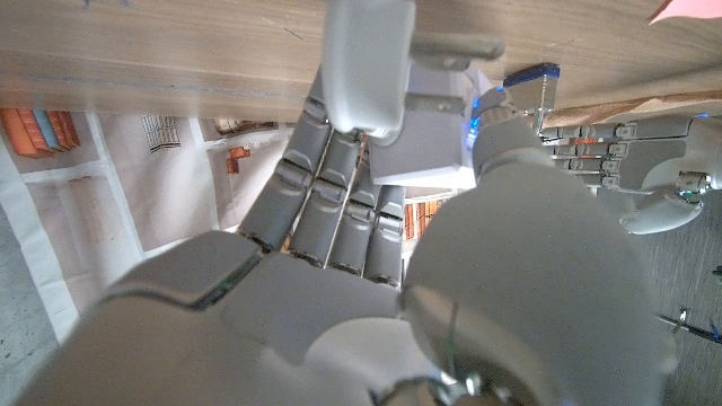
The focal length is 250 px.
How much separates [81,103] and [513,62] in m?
0.661

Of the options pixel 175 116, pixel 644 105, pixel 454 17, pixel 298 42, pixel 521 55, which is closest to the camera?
pixel 454 17

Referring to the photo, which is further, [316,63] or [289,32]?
[316,63]

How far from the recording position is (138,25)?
185 millimetres

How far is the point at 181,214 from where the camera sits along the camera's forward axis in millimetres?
596

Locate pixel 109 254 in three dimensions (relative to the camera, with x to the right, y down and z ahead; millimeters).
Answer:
(-574, 89, 564)

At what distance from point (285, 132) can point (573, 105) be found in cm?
59.1

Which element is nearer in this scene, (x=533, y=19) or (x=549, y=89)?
(x=533, y=19)

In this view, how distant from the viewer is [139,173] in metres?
0.556

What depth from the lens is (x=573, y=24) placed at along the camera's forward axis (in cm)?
18.3

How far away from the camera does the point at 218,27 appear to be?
7.42 inches

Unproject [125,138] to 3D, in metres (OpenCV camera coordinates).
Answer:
(-0.514, -0.146, 0.537)

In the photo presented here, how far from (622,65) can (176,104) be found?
2.041 feet

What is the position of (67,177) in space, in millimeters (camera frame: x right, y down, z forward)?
(-621, -65, 523)

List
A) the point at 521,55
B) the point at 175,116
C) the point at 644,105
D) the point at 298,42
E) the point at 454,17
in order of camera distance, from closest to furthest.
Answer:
the point at 454,17, the point at 298,42, the point at 521,55, the point at 644,105, the point at 175,116

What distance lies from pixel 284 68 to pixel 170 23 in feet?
0.334

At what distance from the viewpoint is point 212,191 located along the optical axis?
0.607m

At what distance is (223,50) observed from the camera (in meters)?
0.226

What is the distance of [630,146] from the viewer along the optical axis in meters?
0.318

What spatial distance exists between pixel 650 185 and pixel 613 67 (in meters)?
0.146

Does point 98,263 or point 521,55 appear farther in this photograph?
point 98,263

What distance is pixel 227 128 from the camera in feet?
1.955

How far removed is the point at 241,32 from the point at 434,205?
2.258 ft
